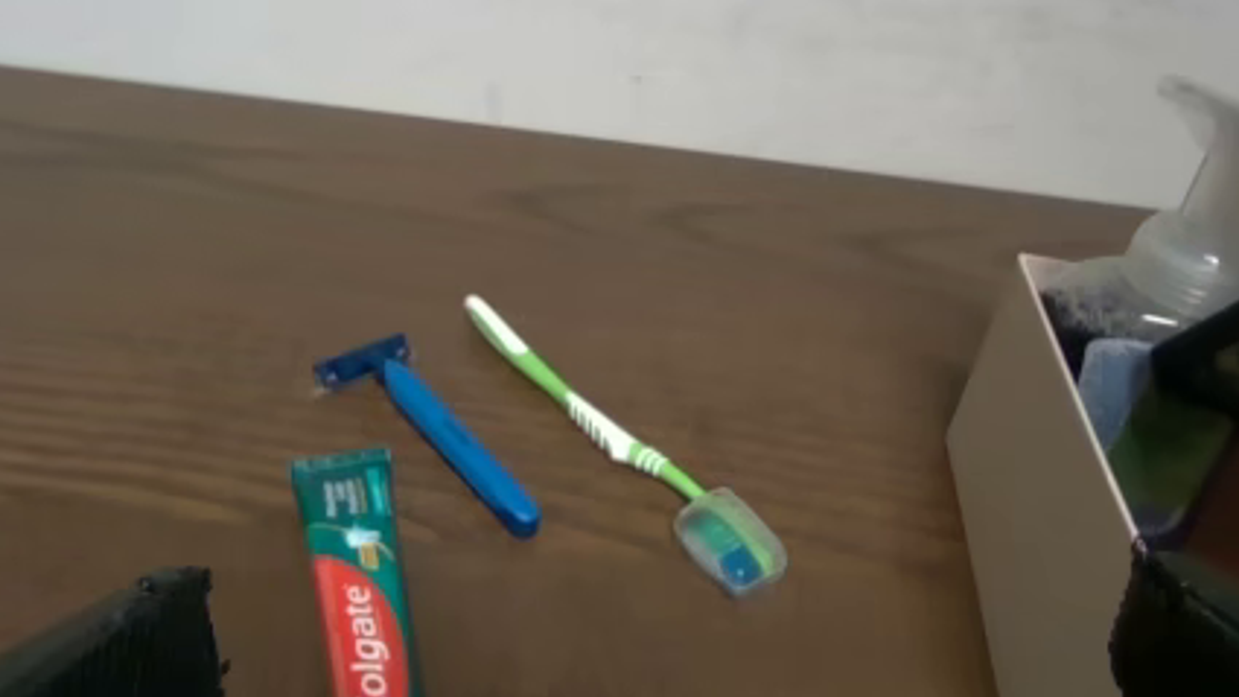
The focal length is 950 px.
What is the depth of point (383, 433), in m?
0.356
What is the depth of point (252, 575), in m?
0.294
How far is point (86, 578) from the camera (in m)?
0.283
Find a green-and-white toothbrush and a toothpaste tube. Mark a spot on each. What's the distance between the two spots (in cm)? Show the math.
Green-and-white toothbrush: at (721, 532), depth ≈ 32.0 cm
Toothpaste tube: at (339, 482), depth ≈ 31.9 cm
Difference in the image plane ≈ 13.0 cm
Depth difference = 32.0 - 31.9 = 0.1 cm
Distance = √(difference in the image plane² + depth difference²) = √(13.0² + 0.1²) = 13.0 cm
